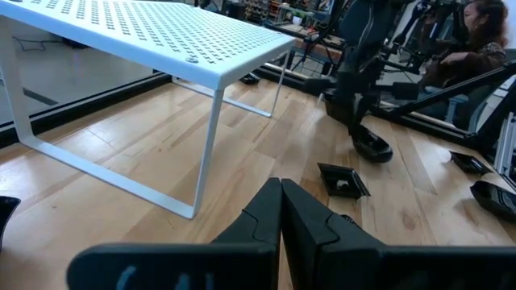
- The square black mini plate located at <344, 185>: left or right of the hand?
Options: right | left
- right
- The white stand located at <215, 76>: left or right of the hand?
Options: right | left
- left
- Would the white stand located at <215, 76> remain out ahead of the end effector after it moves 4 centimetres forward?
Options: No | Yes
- Yes
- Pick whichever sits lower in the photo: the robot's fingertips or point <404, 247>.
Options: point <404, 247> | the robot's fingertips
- point <404, 247>
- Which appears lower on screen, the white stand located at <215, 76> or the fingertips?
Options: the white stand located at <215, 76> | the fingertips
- the fingertips
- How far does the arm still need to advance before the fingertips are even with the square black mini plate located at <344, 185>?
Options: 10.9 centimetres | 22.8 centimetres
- 22.8 centimetres
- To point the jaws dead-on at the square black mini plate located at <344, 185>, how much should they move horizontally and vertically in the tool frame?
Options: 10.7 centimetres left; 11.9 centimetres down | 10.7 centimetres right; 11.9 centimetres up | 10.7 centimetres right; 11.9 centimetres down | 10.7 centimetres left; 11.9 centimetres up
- 10.7 centimetres right; 11.9 centimetres down
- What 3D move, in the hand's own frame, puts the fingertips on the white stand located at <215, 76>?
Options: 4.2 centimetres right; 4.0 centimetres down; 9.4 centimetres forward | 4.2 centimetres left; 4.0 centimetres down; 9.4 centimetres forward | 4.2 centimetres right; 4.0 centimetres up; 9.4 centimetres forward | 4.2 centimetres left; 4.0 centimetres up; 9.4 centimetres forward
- 4.2 centimetres left; 4.0 centimetres up; 9.4 centimetres forward
